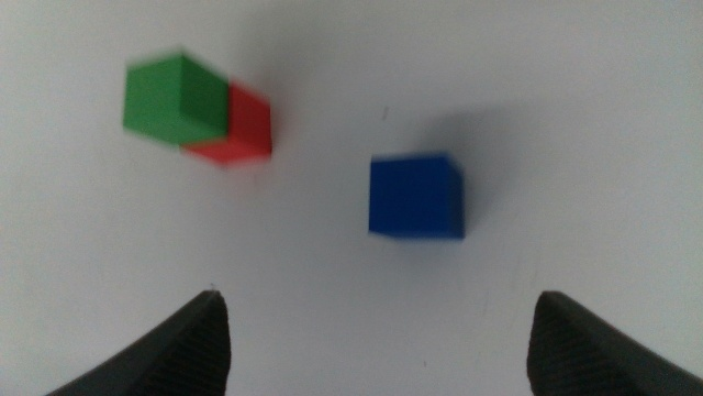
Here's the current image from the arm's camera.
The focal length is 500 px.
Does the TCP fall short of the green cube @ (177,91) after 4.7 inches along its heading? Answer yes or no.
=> yes
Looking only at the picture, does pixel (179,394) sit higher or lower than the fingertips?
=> lower
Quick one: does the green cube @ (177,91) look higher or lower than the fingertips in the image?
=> higher
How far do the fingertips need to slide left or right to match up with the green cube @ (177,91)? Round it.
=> left by 5 inches
